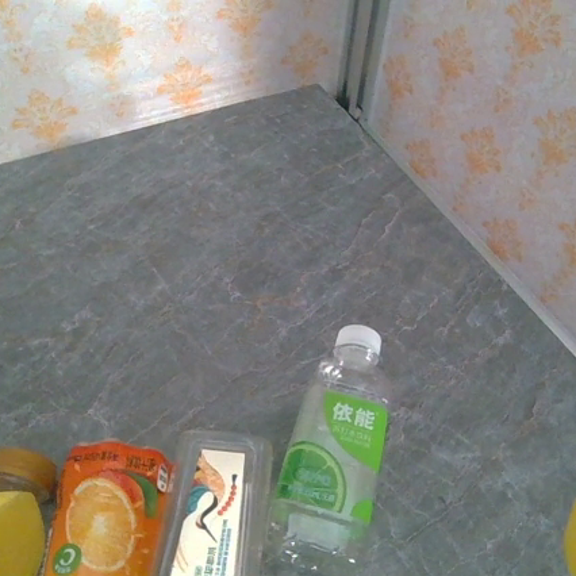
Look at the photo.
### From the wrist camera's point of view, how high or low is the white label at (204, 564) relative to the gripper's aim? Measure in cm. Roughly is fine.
16 down

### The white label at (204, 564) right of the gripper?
nope

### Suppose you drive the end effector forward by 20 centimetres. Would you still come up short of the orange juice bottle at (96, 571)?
nope

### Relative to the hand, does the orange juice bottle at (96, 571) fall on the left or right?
left

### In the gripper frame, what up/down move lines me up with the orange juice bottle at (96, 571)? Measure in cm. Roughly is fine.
16 down

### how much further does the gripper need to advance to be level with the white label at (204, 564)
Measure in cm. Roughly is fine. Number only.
12

